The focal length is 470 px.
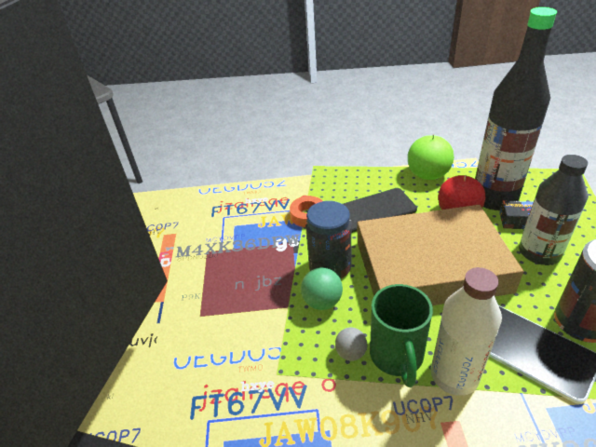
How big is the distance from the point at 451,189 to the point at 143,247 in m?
0.463

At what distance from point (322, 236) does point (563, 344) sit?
1.059ft

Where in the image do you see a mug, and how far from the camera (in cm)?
[394, 342], 51.8 cm

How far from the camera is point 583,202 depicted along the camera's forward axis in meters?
0.601

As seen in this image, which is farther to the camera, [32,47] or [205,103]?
[205,103]

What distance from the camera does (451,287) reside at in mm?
613

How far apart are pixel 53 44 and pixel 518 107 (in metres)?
0.571

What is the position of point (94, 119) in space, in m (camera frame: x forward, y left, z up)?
(0.424, 0.185, 0.094)

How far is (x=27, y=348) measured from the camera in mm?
379

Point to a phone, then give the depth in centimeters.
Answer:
[545, 357], 55.8 centimeters

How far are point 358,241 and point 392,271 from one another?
0.338 feet

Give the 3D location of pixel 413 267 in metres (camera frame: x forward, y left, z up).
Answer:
(0.628, -0.156, -0.059)

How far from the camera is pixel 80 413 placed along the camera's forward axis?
0.454 m

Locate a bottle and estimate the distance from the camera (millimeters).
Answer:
[467, 333], 463 millimeters

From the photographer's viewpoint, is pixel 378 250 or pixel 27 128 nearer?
pixel 27 128

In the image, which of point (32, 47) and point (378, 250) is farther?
point (378, 250)

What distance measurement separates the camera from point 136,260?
51.6 centimetres

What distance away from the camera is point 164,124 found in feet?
8.580

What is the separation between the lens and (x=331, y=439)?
1.686ft

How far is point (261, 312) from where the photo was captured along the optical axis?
0.650 meters
